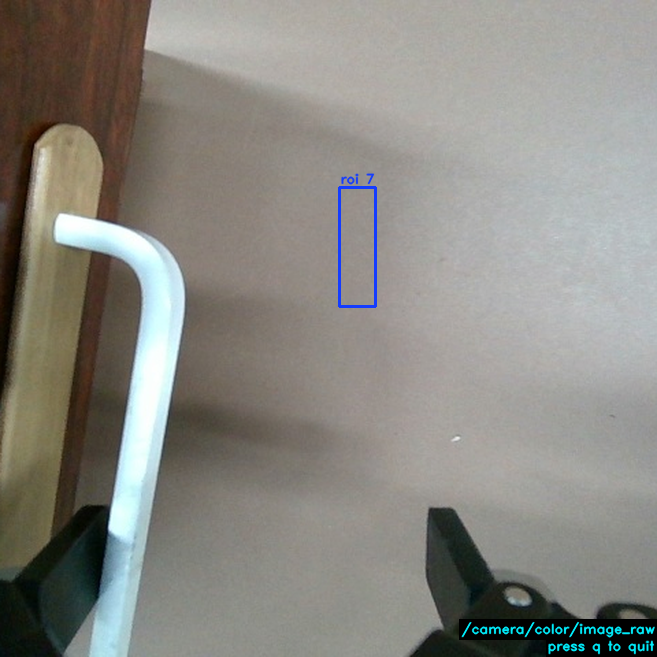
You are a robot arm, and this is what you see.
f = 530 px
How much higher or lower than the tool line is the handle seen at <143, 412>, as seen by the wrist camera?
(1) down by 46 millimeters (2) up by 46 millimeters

2

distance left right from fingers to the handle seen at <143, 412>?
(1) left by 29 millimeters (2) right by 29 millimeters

1

